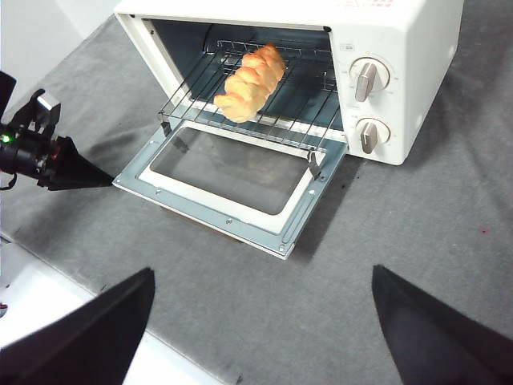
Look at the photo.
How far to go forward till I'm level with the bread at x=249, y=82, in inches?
13.4 inches.
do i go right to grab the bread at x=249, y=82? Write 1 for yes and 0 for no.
0
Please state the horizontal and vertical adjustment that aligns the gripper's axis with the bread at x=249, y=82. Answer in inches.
0.6 inches to the left; 1.5 inches up.
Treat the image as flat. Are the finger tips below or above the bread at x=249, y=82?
Below.
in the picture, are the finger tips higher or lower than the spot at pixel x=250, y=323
Higher.
